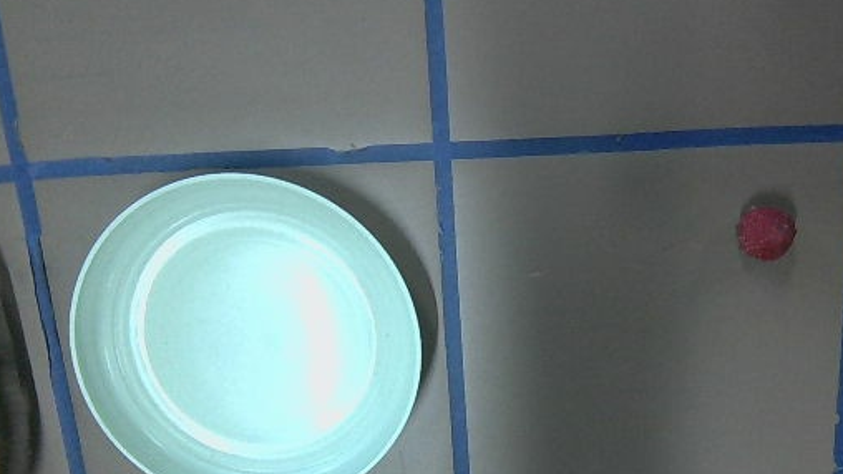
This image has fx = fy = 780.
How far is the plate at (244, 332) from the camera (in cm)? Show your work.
Real span ≈ 19.8 cm
Edges: (88, 402), (401, 277)
Span in the image = √((401 − 88)² + (402 − 277)²) = 337 px
Depth = focal length × real span ÷ span in the image = 780 × 19.8 ÷ 337 = 45.8 cm
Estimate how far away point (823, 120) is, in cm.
44.0
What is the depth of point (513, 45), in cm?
42.7
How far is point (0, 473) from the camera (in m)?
0.485
